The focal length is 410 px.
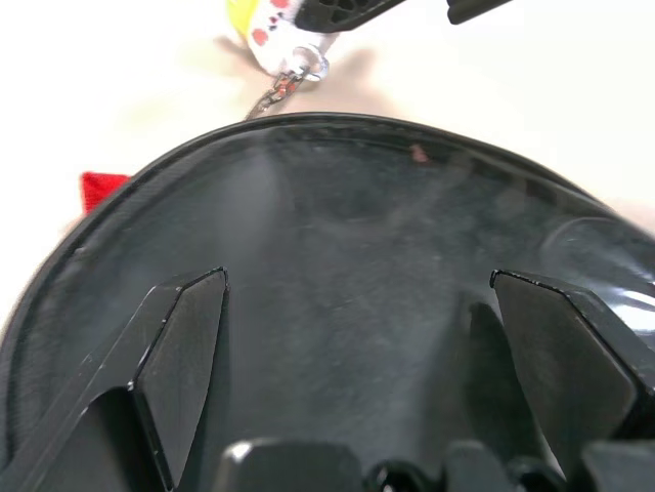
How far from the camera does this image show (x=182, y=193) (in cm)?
12.4

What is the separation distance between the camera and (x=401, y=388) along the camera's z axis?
0.097 meters

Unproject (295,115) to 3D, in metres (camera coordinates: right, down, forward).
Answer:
(-0.012, -0.049, 0.149)

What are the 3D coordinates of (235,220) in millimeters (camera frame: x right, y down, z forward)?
(-28, -8, 124)

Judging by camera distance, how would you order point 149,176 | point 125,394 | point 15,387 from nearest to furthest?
point 125,394 → point 15,387 → point 149,176

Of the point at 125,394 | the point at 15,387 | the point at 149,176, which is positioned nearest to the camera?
the point at 125,394

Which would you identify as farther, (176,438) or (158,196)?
(158,196)

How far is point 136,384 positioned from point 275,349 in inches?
1.79

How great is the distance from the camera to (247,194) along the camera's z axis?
0.130 metres

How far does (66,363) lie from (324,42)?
161 millimetres

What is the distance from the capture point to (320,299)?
10.9cm

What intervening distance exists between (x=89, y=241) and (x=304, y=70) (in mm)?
125

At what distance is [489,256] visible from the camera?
124 mm

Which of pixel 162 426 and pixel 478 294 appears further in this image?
pixel 478 294

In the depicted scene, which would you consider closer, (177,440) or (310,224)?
(177,440)

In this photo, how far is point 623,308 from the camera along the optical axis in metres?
0.115

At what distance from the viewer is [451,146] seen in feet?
0.489

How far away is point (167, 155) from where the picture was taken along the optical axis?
5.01 inches

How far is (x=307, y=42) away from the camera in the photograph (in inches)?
7.03

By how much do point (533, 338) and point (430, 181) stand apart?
0.070 m

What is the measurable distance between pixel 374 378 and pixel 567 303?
0.046m

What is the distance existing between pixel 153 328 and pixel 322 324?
48mm

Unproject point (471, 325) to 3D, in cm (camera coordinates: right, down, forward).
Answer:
(3.8, 2.1, 10.8)
